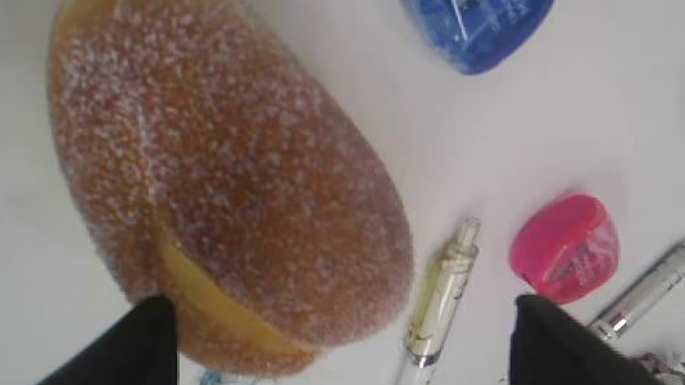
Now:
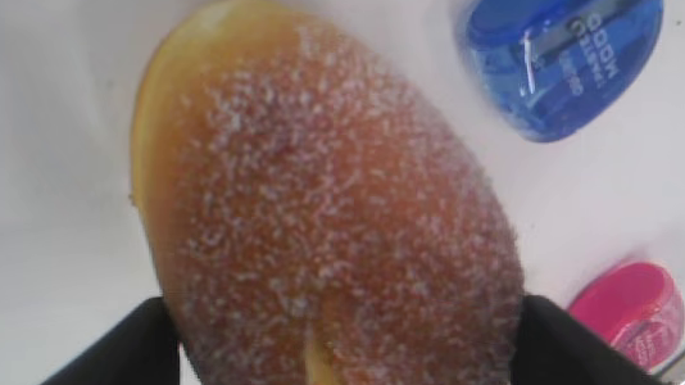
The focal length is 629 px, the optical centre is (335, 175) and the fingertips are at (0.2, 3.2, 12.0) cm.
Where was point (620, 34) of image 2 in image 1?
out of view
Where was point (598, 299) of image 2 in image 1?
[540, 228]
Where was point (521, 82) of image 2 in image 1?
[449, 19]
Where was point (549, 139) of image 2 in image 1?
[476, 71]
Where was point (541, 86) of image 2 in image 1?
[468, 24]
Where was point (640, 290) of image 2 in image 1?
[576, 217]
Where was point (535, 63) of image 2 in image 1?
[463, 5]
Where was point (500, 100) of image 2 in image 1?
[436, 38]
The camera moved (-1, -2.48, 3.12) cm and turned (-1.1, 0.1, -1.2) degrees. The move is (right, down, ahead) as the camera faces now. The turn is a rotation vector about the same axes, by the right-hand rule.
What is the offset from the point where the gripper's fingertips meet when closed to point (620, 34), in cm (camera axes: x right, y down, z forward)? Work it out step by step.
Same point in image 1: out of view, so can't triangulate
Depth ≈ 14.2 cm
Right of the camera = (x - centre x) · depth / focal length = (620 - 335) · 14.2 / 629 = 6.4 cm
Down from the camera = (y - centre y) · depth / focal length = (34 - 175) · 14.2 / 629 = -3.2 cm
From the fingertips = (right, down, depth) - fingertips = (6.4, -3.2, 14.2) - (0.2, 3.2, 12.0) = (6.2, -6.4, 2.2) cm
Is that point where the fingertips would close? no
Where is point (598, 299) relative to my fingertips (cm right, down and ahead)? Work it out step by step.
Same point in image 1: (540, 228)
Lens distortion: small
Without the rotation = (540, 228) rotated by (1.1, -0.1, 1.2) degrees = (537, 220)
Shift in y = 220 - 299 = -79 px
Pixels from centre = 220 - 175 = 45 px
Depth = (focal length · move down - pixels from centre · move ahead) / shift = (629 · (-2.48) - 45 · 3.12) / (-79) = (-1559.92 - 140.4) / (-79) = -1700.32 / (-79) = 21.5 cm
Right of the camera = (x - centre x) · depth / focal length = (598 - 335) · 21.5 / 629 = 9.0 cm
Down from the camera = (y - centre y) · depth / focal length = (299 - 175) · 21.5 / 629 = 4.2 cm
From the fingertips = (right, down, depth) - fingertips = (9.0, 4.2, 21.5) - (0.2, 3.2, 12.0) = (8.8, 1.0, 9.5) cm
Is that point where the fingertips would close? no
